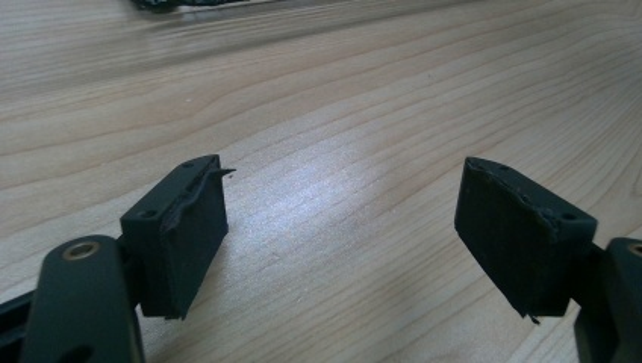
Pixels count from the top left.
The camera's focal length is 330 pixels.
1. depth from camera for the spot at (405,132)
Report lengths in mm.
153 millimeters from the camera.
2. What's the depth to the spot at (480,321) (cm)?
It's roughly 12.1 centimeters from the lens.
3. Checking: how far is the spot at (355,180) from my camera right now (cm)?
13.5 centimeters.
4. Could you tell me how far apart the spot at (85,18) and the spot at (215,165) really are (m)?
I'd say 0.107 meters.
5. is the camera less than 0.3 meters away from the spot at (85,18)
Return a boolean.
true
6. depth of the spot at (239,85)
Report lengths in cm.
Looks like 14.3 centimeters.
